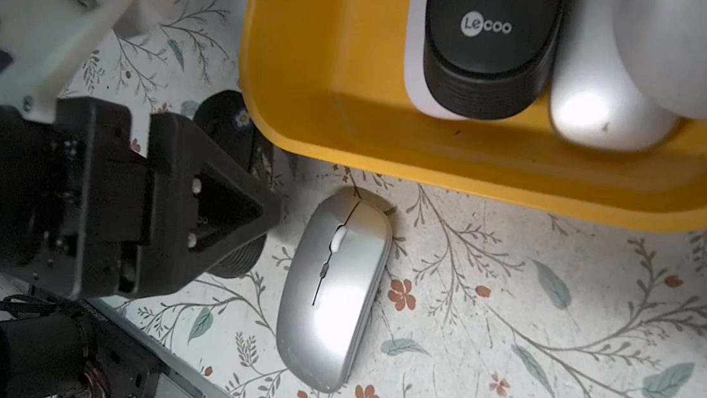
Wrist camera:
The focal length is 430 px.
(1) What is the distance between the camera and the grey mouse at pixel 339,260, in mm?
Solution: 246 millimetres
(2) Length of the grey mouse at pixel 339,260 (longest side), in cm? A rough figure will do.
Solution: 11 centimetres
